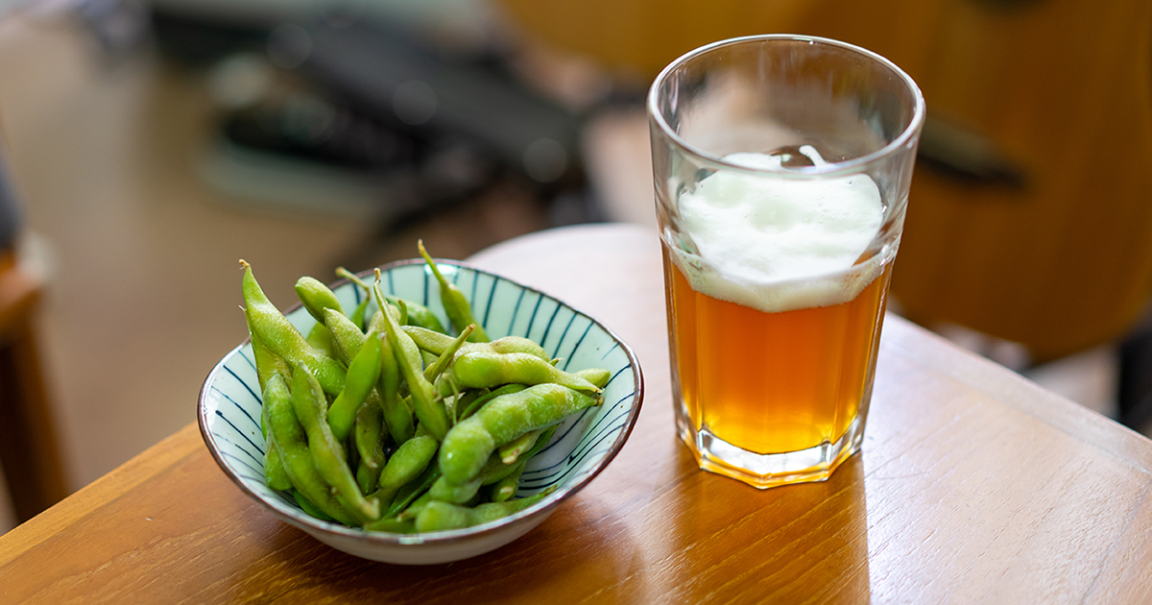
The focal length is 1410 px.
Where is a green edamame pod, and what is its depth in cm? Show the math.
Location: (415, 375)
Edges: (376, 270), (443, 438)
Apparent size = sqrt((443 - 376)^2 + (438 - 270)^2) = 181 px
Real size ≈ 5.7 cm
Depth = focal length * real size / apparent size = 1410 * 5.7 / 181 = 44.4 cm
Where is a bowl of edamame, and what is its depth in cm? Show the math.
Location: (419, 408)
Edges: (197, 411), (639, 404)
Apparent size = sqrt((639 - 197)^2 + (411 - 404)^2) = 442 px
Real size ≈ 14.2 cm
Depth = focal length * real size / apparent size = 1410 * 14.2 / 442 = 45.3 cm
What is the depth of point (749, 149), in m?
0.505
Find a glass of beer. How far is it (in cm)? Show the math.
Location: (779, 246)
Edges: (761, 488), (789, 38)
Apparent size = sqrt((789 - 761)^2 + (488 - 38)^2) = 451 px
Real size ≈ 15.1 cm
Depth = focal length * real size / apparent size = 1410 * 15.1 / 451 = 47.2 cm
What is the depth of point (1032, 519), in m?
0.469
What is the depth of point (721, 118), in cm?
50.2
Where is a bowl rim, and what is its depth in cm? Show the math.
Location: (431, 535)
Edges: (217, 462), (638, 417)
Apparent size = sqrt((638 - 217)^2 + (462 - 417)^2) = 423 px
Real size ≈ 12.4 cm
Depth = focal length * real size / apparent size = 1410 * 12.4 / 423 = 41.3 cm
